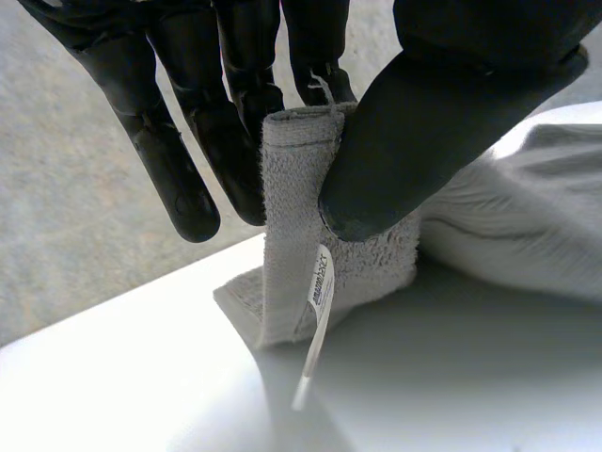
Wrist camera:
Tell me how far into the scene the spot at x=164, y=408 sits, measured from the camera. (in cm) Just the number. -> 27.2
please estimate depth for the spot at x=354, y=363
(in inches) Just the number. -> 9.8
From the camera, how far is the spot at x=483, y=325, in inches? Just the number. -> 9.5
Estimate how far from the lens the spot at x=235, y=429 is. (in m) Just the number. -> 0.229
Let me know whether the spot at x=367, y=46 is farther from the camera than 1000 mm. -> no
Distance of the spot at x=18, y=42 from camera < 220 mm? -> no
